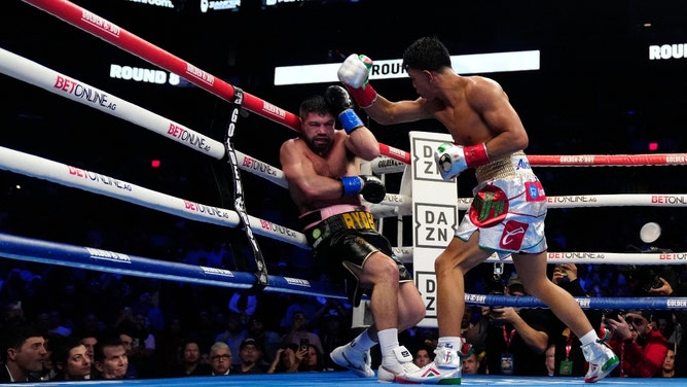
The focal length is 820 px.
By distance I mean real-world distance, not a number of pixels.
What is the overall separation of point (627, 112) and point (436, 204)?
924cm

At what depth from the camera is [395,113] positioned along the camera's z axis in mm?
3463

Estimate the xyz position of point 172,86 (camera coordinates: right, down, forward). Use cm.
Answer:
(-288, -179, 1379)

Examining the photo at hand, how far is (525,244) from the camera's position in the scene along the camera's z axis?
305 centimetres

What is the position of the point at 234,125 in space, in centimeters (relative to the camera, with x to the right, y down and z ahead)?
(-43, -27, 322)

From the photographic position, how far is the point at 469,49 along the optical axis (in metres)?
12.5

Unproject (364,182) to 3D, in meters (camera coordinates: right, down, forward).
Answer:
(0.09, -0.04, 3.40)

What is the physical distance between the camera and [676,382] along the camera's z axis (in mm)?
3170

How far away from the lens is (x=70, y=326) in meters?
7.40

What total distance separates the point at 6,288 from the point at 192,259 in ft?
8.95

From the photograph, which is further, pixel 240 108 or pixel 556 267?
pixel 556 267

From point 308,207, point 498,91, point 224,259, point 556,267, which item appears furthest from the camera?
point 224,259

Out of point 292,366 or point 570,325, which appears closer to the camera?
point 570,325

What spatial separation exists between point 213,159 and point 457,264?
1.03m

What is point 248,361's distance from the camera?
5.62 metres

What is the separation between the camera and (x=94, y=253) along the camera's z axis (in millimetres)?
2277

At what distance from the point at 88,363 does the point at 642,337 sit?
2994mm

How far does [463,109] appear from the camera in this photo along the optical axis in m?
3.09

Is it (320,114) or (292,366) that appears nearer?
(320,114)

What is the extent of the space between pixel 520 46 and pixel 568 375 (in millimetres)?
8746

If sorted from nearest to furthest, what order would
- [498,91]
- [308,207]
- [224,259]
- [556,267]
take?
[498,91] < [308,207] < [556,267] < [224,259]

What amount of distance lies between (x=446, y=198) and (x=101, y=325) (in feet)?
14.4

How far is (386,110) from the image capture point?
349 cm
